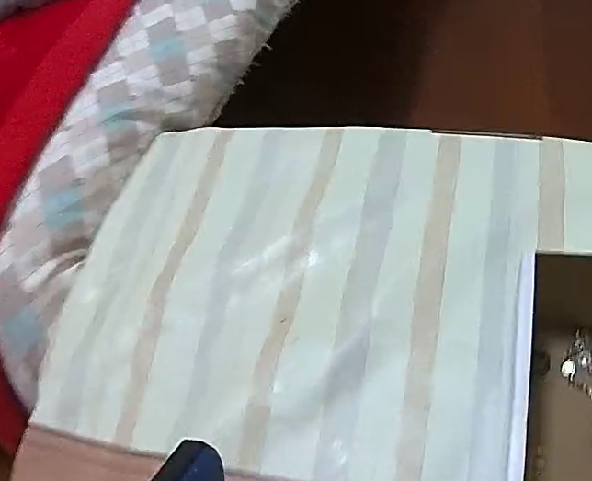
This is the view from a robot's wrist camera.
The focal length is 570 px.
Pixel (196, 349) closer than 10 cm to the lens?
no
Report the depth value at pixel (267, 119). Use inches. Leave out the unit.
42.2
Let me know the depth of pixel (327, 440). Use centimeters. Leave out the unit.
26.7
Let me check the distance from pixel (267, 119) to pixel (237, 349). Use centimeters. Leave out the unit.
81.7
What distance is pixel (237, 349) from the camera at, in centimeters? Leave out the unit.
30.8
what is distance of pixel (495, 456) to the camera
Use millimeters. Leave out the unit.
238
